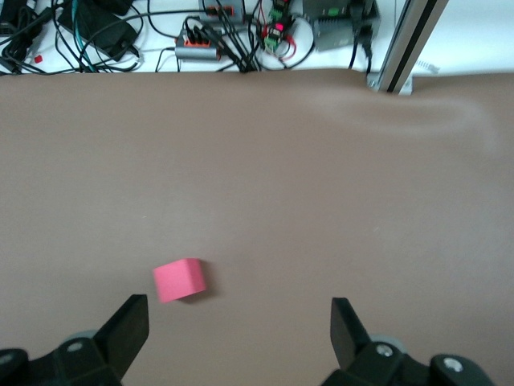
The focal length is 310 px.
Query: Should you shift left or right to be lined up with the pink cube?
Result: left
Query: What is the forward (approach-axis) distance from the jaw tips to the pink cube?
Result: 340 mm
